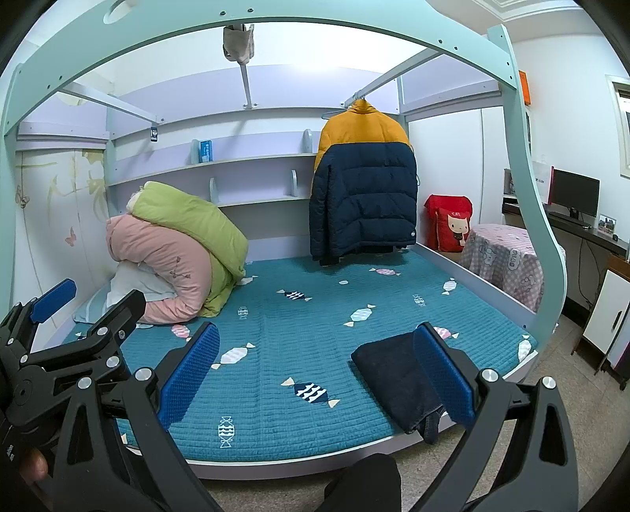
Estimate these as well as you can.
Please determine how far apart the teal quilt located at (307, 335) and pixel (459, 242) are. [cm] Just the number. 125.1
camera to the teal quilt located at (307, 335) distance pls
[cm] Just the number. 79.6
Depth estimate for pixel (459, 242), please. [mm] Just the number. 1445
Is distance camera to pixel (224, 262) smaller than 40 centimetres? No.
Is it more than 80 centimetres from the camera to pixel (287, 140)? Yes.
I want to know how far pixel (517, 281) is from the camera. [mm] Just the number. 734
